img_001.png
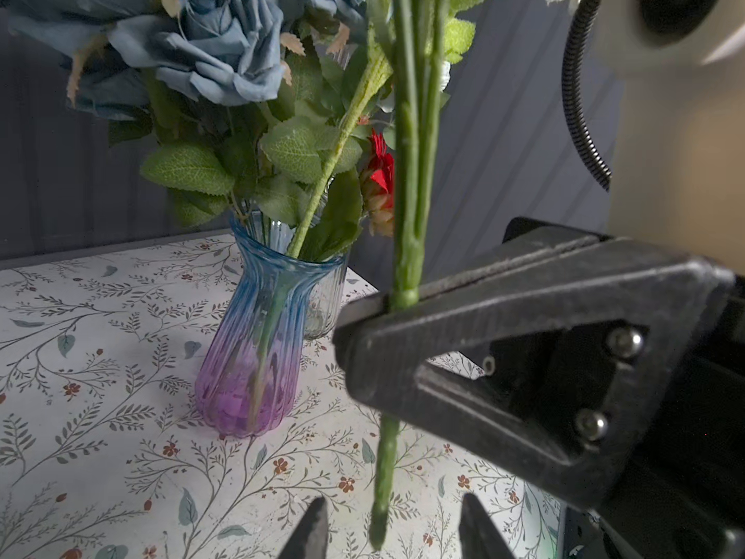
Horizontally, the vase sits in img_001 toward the left.
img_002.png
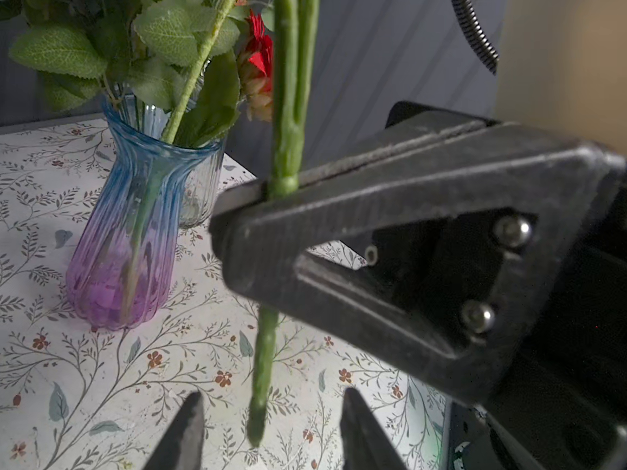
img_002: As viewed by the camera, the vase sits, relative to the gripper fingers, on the left.
